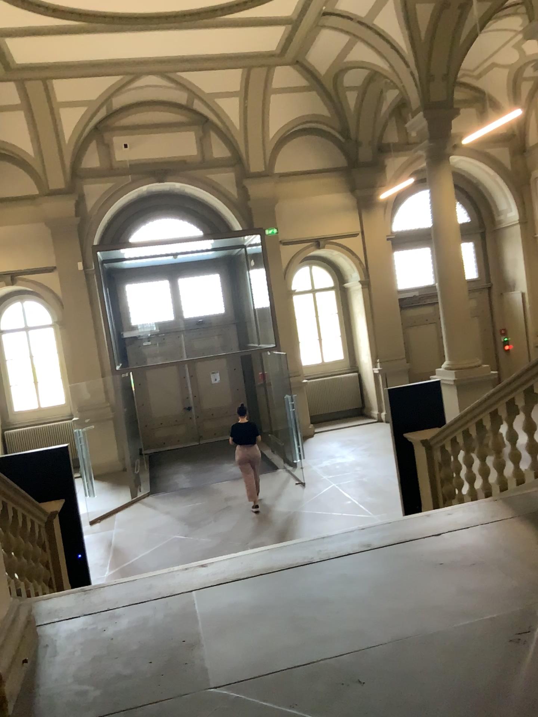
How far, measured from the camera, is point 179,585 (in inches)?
141

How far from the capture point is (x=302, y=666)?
8.52 ft

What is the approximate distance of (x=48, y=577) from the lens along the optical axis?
4.27 meters

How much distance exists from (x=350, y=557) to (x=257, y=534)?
126cm

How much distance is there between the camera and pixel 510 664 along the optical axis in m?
2.43

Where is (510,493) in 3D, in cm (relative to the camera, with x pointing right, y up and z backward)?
(173, -98, -430)

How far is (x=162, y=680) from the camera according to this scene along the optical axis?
266 centimetres

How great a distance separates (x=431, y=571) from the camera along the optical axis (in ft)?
10.9

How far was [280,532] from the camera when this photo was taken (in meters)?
4.74

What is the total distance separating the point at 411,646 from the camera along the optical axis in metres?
2.63

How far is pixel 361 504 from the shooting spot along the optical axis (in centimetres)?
497

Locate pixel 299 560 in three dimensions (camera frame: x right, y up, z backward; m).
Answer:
(0.19, -1.27, -3.72)

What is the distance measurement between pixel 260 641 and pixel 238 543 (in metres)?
1.90

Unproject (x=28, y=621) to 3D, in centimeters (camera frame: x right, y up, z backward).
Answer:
(-124, -136, -305)
